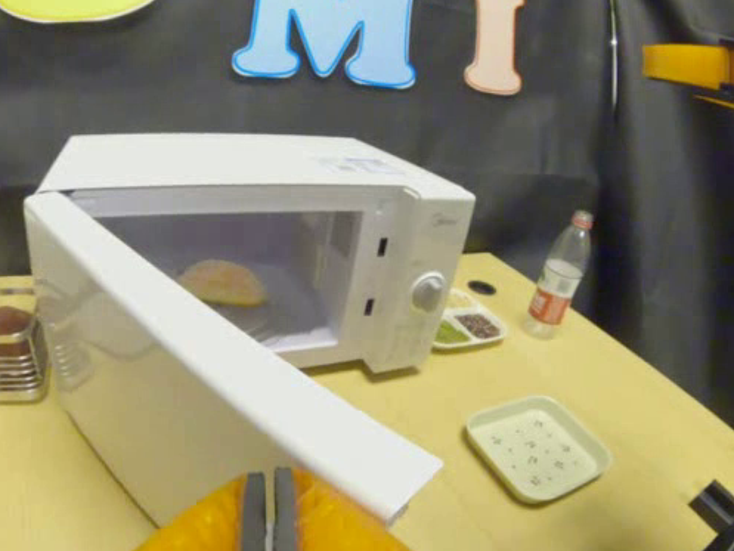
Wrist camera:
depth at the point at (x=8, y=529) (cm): 26
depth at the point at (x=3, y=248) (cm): 60
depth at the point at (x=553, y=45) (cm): 99
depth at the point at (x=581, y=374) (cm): 69
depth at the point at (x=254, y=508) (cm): 11
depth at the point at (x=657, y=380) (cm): 69
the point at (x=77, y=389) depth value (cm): 32
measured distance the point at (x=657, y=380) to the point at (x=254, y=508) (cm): 81
